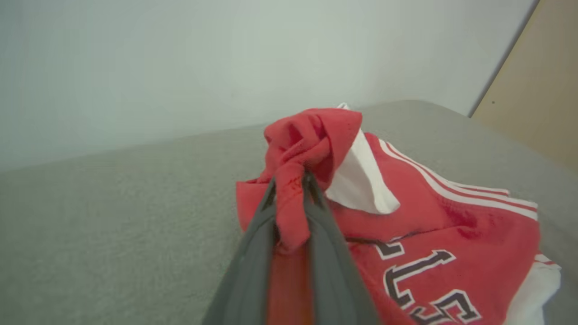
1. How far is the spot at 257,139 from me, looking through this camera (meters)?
0.307 meters
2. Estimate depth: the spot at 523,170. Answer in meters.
0.344 meters
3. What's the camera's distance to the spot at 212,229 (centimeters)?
17.7 centimeters
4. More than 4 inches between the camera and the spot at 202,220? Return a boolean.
true
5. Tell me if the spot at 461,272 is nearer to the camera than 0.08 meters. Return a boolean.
false
